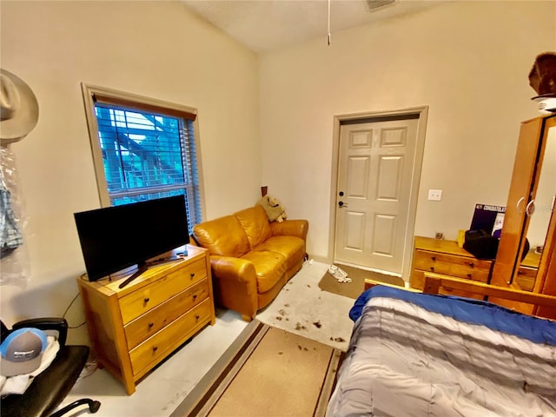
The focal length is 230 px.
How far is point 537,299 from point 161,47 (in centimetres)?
333

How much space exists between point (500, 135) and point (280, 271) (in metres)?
2.54

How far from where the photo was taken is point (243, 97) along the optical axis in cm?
310

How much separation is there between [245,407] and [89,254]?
134 centimetres

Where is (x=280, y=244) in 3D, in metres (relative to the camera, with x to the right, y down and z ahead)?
(0.03, 0.45, 2.92)

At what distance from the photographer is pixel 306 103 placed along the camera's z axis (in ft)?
10.2

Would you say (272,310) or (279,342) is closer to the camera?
(279,342)

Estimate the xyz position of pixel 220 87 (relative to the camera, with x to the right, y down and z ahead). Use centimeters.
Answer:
(-67, -141, 271)

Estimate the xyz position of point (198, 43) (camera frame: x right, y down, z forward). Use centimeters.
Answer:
(-81, -170, 238)

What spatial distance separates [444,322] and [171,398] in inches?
68.2

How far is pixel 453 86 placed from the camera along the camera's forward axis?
7.70 feet

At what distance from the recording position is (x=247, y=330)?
83.1 inches

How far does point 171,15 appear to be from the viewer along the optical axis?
2104 mm

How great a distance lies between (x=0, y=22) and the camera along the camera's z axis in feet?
4.19

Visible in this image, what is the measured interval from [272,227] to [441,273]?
81.2 inches

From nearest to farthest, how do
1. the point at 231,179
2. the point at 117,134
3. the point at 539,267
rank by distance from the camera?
1. the point at 539,267
2. the point at 117,134
3. the point at 231,179

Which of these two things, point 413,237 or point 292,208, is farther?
point 292,208

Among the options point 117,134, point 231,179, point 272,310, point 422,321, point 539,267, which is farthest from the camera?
point 231,179

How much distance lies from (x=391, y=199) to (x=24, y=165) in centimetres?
332

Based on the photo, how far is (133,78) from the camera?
1892 millimetres

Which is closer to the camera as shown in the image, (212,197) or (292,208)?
(212,197)

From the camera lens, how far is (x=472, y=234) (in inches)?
91.1

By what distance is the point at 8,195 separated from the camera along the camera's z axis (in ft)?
4.35
